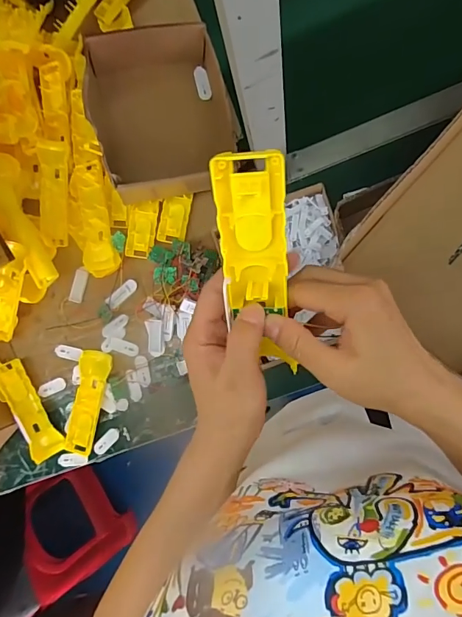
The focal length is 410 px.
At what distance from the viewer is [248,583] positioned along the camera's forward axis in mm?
200

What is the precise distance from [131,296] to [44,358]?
0.592 feet

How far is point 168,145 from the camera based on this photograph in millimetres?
638

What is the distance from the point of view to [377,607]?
183mm

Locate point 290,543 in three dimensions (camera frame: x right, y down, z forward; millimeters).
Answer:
(30, 120, 212)

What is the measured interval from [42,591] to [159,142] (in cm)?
106.7

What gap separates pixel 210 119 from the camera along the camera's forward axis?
0.64 m

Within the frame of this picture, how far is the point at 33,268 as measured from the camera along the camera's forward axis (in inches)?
23.82

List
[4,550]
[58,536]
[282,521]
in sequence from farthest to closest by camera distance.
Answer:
[58,536]
[4,550]
[282,521]

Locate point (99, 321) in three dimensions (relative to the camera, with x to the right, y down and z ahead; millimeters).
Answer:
(-210, 21, 661)

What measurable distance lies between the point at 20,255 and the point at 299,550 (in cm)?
54.8

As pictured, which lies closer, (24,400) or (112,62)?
(112,62)

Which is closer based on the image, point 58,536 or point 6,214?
point 6,214

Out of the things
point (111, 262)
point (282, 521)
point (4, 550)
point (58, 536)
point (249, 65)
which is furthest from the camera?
point (58, 536)

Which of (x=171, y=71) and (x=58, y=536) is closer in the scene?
(x=171, y=71)

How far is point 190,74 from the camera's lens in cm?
60.7

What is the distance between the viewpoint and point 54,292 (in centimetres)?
67.0

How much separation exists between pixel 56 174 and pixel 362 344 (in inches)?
22.30

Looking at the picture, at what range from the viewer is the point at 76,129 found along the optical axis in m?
0.64

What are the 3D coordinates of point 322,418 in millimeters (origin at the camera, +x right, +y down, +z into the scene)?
(97, 116, 437)

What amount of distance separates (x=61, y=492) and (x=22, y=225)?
832 mm

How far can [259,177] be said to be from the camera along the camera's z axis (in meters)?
0.24

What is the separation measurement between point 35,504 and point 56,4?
108.9 cm
